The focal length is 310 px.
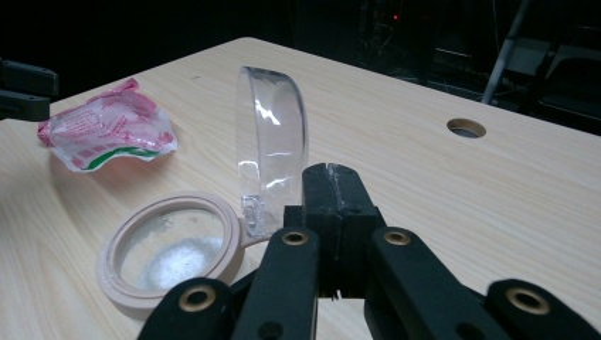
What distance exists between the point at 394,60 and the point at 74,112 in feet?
6.179

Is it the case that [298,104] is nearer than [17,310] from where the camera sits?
Yes

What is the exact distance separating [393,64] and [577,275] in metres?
1.867

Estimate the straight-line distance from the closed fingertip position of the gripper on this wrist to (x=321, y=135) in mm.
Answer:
304

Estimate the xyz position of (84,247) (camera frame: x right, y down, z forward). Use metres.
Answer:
(-0.200, 0.072, 0.284)

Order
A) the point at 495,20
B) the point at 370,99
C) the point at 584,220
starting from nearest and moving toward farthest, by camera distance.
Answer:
1. the point at 584,220
2. the point at 370,99
3. the point at 495,20

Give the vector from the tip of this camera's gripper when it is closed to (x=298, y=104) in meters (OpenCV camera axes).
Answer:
(-0.009, -0.032, 0.009)

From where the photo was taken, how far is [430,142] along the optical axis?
394 mm

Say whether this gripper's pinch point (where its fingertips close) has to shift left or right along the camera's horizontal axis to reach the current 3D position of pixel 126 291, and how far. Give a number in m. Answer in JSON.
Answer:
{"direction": "left", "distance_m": 0.095}

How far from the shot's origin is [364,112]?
45.3 centimetres

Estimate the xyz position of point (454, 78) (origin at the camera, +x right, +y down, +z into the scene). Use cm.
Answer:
(94.8, -56.0, 188.4)

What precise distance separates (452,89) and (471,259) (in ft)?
5.812

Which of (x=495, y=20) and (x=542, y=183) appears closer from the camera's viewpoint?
(x=542, y=183)

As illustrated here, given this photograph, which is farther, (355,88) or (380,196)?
(355,88)

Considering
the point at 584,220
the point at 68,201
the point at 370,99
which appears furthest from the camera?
the point at 370,99

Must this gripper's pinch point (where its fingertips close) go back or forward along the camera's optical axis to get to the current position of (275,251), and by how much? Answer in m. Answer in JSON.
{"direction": "back", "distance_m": 0.044}

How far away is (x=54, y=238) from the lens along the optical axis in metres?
0.292

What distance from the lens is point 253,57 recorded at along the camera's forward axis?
2.076 ft

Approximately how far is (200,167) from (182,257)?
7.26 inches

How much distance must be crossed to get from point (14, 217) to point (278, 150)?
361mm

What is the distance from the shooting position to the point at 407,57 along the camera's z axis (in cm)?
182.7

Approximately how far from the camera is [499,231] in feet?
0.933

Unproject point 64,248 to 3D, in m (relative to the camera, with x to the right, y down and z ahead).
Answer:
(-0.218, 0.073, 0.283)

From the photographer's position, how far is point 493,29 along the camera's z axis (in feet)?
5.107

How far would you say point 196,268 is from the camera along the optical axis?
190 millimetres

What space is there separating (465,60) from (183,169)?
199.7 centimetres

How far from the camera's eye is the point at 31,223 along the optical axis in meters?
0.307
